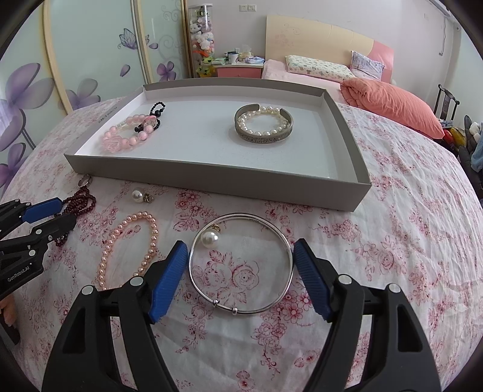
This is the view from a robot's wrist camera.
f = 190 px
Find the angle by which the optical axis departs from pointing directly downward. Roughly 37°
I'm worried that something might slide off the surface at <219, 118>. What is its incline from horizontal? Roughly 0°
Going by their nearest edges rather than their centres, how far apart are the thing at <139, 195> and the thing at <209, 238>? Roughly 59 mm
